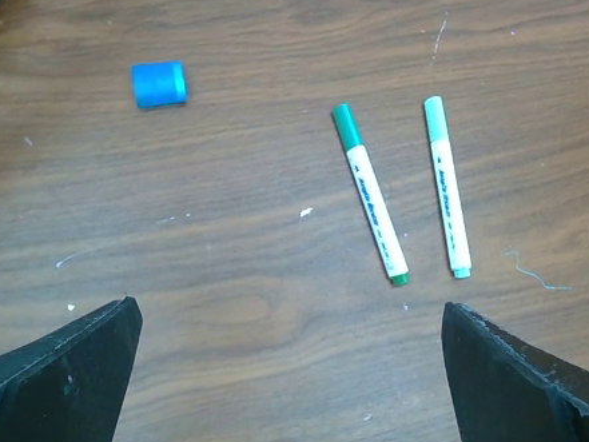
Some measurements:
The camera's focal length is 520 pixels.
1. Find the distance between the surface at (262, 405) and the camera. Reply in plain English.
The surface at (262, 405) appears at a camera distance of 308 millimeters.
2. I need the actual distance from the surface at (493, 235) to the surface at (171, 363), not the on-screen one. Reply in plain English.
distance from the surface at (493, 235) to the surface at (171, 363) is roughly 223 millimeters
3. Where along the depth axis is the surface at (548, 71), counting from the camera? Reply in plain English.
The surface at (548, 71) lies at roughly 375 millimeters from the camera.
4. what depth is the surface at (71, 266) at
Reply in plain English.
The depth at the surface at (71, 266) is 308 millimeters.
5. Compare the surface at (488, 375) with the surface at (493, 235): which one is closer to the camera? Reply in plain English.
Between the surface at (493, 235) and the surface at (488, 375), the nearer to the camera turns out to be the surface at (488, 375).
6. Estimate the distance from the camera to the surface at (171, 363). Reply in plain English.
Seen from the camera, the surface at (171, 363) lies at a depth of 306 millimeters.
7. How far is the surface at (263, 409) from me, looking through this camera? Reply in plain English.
In this image, the depth of the surface at (263, 409) is roughly 307 millimeters.
